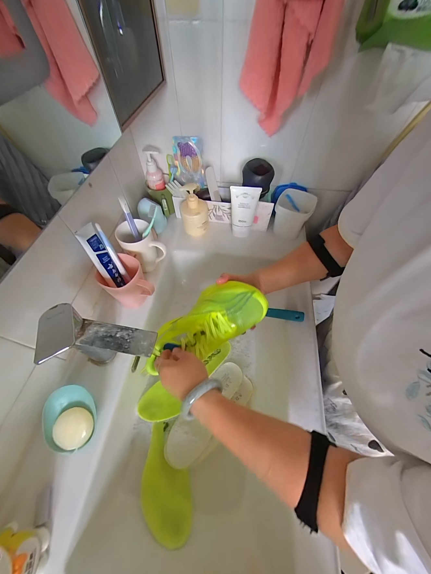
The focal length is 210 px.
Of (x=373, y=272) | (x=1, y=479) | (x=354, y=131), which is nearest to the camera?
(x=373, y=272)

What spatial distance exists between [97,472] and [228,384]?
0.974 feet

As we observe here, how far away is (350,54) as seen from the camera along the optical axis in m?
0.377

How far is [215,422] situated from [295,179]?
24.33 inches

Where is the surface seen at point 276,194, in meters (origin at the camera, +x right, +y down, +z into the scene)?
(0.184, -0.280, 0.627)

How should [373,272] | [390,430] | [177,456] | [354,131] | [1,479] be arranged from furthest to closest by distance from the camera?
[354,131], [177,456], [1,479], [373,272], [390,430]

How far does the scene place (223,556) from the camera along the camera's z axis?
1.086 feet

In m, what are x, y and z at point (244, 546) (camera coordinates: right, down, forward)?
(0.048, 0.431, 0.346)

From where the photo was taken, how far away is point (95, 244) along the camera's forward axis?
407 mm

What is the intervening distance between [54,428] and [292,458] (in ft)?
1.197

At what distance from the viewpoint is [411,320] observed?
0.617 ft

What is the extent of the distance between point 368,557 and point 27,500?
47.6cm

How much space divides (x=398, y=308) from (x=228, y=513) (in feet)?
1.545

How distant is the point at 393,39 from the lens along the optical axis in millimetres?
316

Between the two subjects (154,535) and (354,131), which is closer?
(154,535)

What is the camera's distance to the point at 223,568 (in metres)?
0.316

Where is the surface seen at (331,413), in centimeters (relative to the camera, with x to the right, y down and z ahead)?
(23.7, 26.0, 42.6)

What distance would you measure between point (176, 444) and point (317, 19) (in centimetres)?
79.4

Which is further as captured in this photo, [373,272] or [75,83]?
[75,83]

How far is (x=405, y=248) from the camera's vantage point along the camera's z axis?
0.207m

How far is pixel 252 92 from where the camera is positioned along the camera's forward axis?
0.398 meters

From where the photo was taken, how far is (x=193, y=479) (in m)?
0.416
